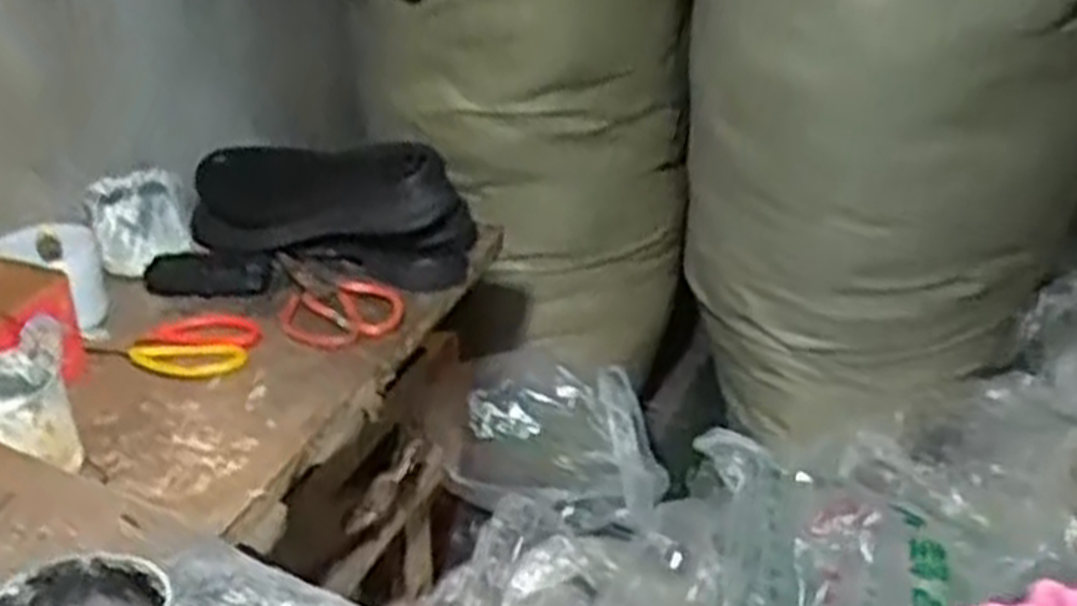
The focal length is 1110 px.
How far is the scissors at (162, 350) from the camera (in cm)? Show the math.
Edge pixels: (93, 353), (251, 319)
Actual span parallel to the image plane ≈ 13.7 cm
Span in the image = sqrt((251 - 93)^2 + (353 - 319)^2) = 162 px
Depth = focal length * actual span / span in the image = 1110 * 13.7 / 162 = 93.9 cm
